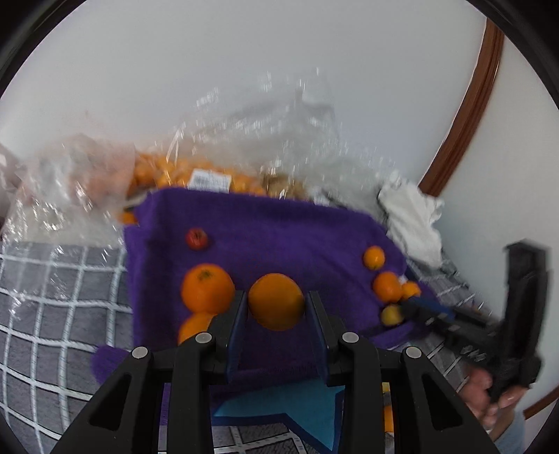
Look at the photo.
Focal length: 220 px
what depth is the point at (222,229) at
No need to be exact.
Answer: 25cm.
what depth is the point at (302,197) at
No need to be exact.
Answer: 33cm.
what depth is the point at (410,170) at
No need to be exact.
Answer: 53cm.
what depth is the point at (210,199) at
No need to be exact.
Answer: 24cm.
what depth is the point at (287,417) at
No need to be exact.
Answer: 12cm.
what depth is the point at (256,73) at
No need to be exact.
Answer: 27cm.
